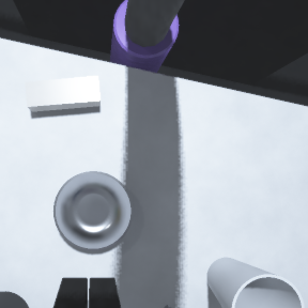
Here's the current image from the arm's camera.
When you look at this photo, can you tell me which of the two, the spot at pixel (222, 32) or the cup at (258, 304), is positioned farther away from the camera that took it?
spot at pixel (222, 32)
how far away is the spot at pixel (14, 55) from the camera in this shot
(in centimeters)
42.7
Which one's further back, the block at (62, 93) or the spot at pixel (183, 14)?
spot at pixel (183, 14)
